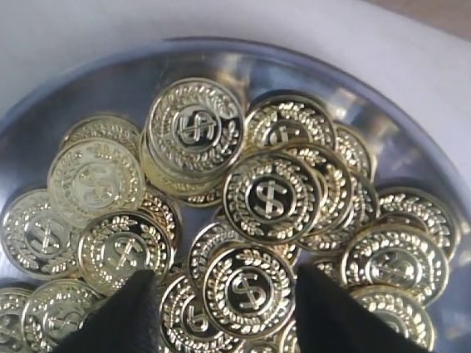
Taking the camera as the origin, where is the coin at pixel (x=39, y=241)? Express it as x, y, z in cm along x right, y down, z forward.
(-6.8, 2.2, 15.6)

